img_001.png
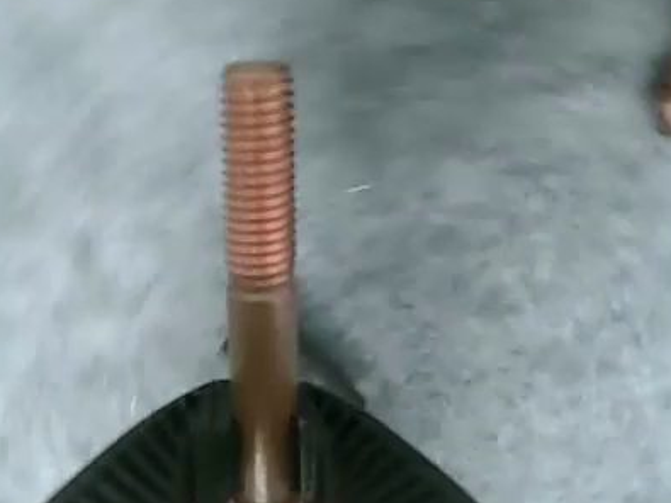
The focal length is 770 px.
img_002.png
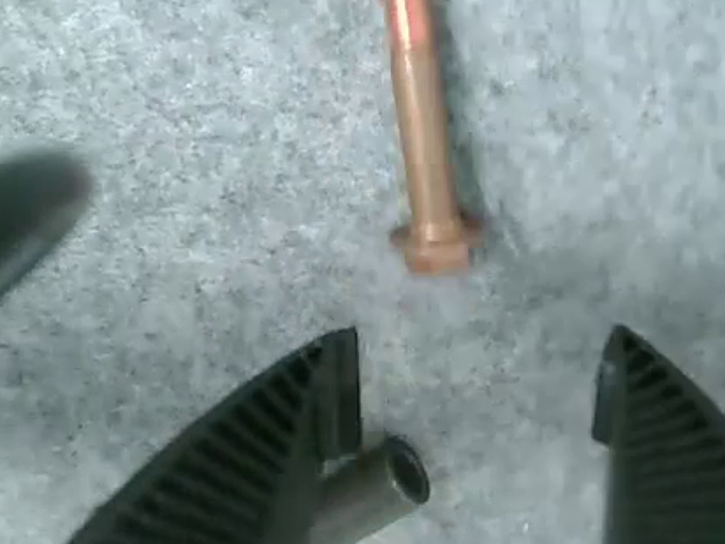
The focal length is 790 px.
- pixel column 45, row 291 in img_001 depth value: 7.2 inches
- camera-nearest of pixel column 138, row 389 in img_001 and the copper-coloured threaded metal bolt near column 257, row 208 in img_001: The copper-coloured threaded metal bolt near column 257, row 208 in img_001
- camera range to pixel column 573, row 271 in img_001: 7.5 inches
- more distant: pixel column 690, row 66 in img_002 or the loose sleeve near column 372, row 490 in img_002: The loose sleeve near column 372, row 490 in img_002
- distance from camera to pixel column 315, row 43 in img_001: 6.6 inches
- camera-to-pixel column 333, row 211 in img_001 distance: 7.1 inches
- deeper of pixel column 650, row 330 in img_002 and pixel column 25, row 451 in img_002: Pixel column 25, row 451 in img_002
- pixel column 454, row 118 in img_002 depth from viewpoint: 6.5 inches
